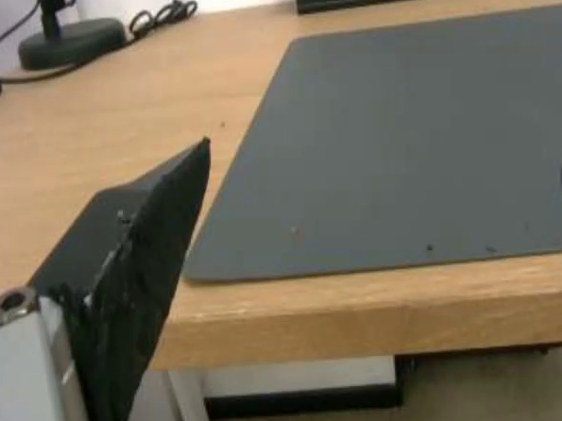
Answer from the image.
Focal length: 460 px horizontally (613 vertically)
With the point at [263, 143] set to zero depth, the point at [255, 25] sits at 34.1 centimetres.
Comparing the point at [453, 127] with the point at [307, 330], the object at greater depth is the point at [453, 127].
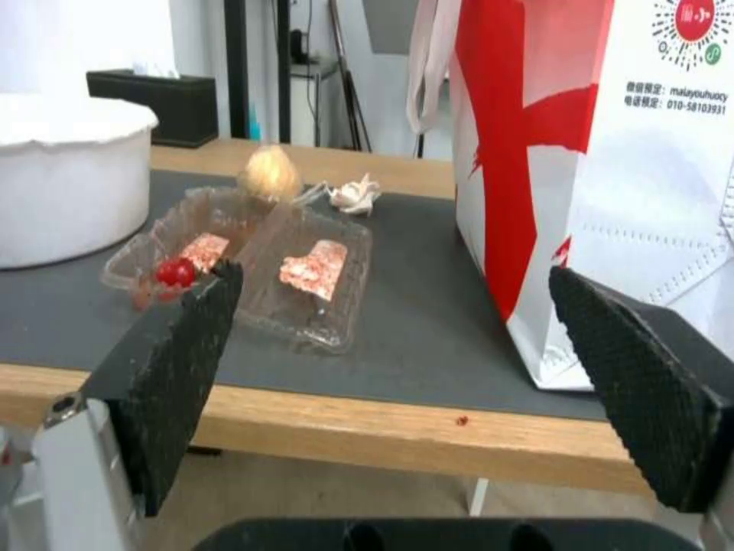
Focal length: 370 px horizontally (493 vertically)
Comparing the point at [397, 237] with the point at [606, 314], the object at greater depth is the point at [397, 237].
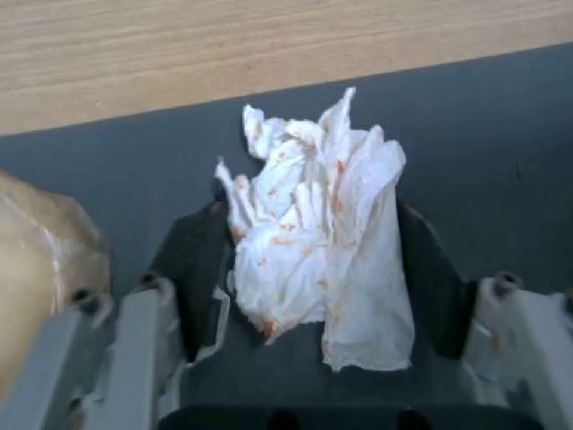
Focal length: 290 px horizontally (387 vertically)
Comparing the point at [524, 244] with the point at [286, 61], the object at greater depth is the point at [286, 61].
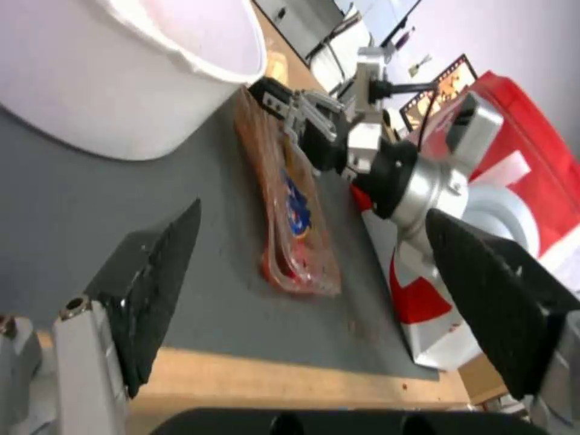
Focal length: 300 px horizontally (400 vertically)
Comparing the point at [4, 371] with the point at [422, 55], the object at greater depth is the point at [422, 55].
